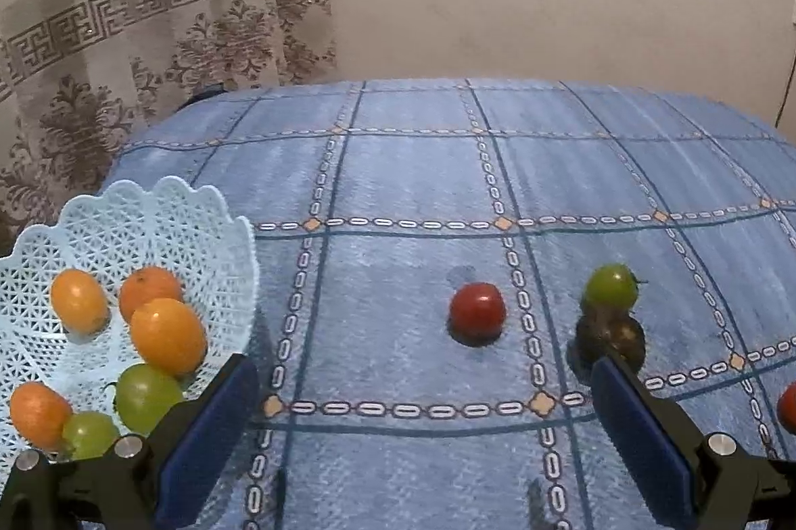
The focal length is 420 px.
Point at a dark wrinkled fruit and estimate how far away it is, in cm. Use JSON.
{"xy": [600, 328], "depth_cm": 18.1}
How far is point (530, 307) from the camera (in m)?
0.224
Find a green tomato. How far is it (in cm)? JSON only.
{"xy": [146, 392], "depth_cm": 14.2}
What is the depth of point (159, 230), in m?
0.225
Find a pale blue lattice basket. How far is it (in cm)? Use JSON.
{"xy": [115, 218], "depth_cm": 22.0}
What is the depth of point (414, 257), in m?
0.250
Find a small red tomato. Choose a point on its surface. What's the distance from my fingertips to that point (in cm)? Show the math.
Where the fingertips would meet: at (421, 351), depth: about 13.1 cm
Small red tomato: at (477, 310), depth: about 19.9 cm
Forward = object depth - fingertip depth = 19.9 - 13.1 = 6.8 cm
Right of the fingertips: about 2.7 cm
Down from the fingertips: about -0.2 cm
Straight-line distance = sqrt(forward^2 + right^2 + down^2) = sqrt(6.8^2 + 2.7^2 + (-0.2)^2) = 7.3 cm
